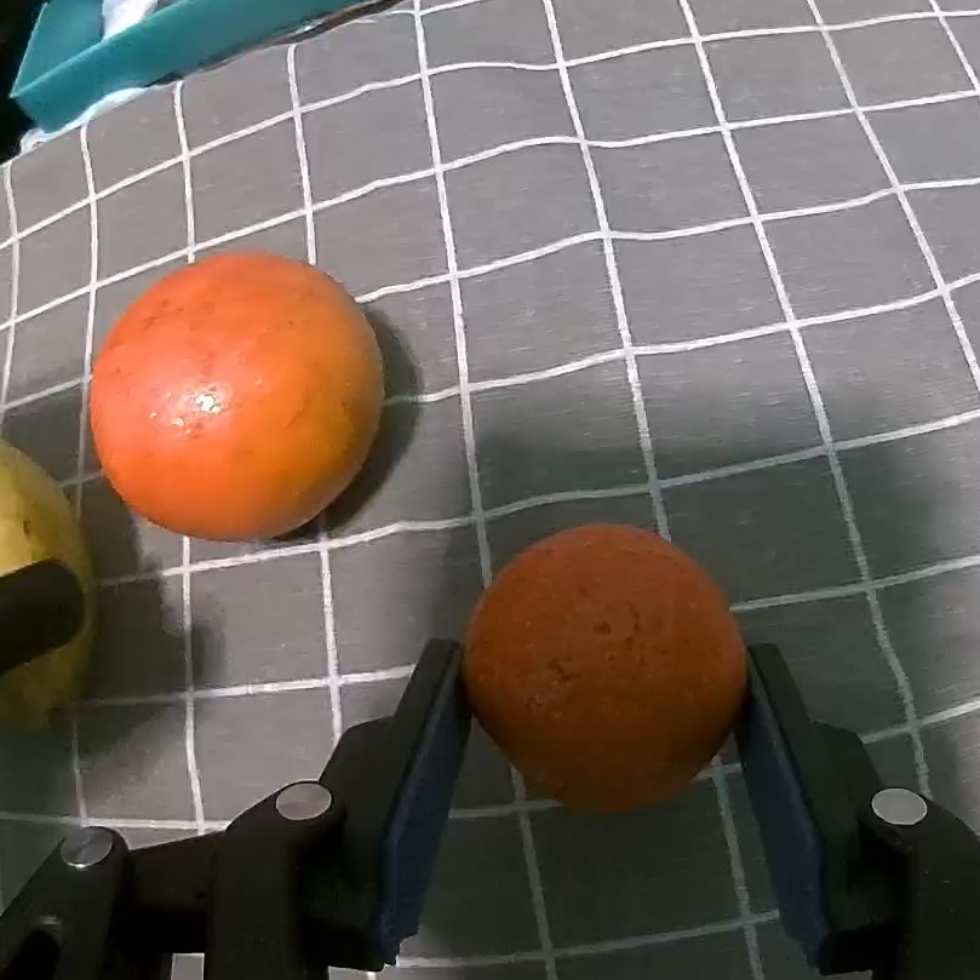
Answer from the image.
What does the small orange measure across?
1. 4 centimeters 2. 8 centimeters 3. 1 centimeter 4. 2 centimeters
1. 4 centimeters
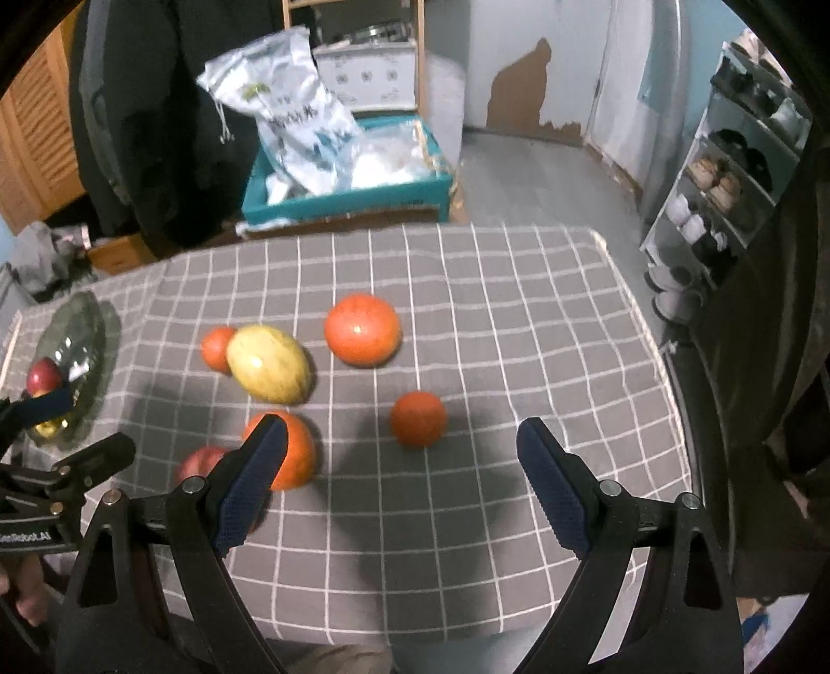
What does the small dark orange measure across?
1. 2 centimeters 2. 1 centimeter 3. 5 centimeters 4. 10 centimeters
3. 5 centimeters
